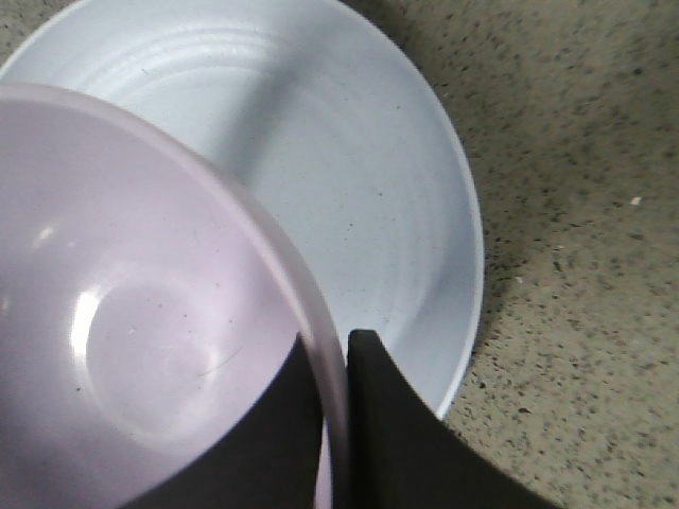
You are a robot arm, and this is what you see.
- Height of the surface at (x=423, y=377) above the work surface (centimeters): 1.7
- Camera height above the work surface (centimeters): 21.9
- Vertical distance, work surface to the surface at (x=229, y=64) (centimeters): 1.5
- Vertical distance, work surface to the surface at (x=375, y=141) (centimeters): 1.5
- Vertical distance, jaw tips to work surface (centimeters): 10.0
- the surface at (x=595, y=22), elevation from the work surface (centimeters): 0.0
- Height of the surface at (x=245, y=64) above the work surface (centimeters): 1.5
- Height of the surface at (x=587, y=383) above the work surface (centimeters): 0.0
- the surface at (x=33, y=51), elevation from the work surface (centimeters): 2.6
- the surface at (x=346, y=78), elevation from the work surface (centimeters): 1.8
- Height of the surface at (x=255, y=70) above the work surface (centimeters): 1.5
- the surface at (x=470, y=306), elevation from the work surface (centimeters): 2.2
